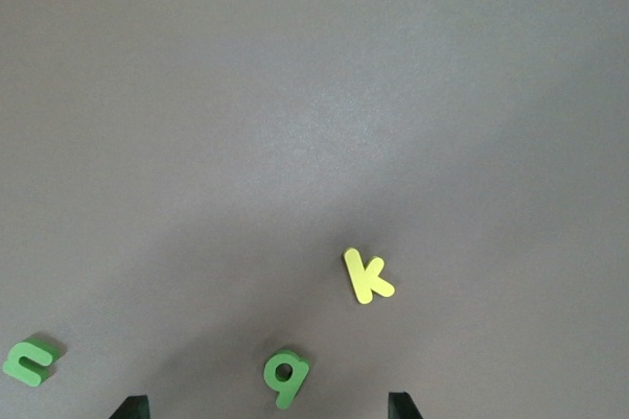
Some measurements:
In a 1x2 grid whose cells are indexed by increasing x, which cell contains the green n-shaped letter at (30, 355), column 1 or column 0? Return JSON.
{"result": "column 0"}

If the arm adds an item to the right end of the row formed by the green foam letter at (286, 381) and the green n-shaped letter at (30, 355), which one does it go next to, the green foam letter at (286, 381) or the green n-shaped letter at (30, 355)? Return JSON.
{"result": "the green foam letter"}

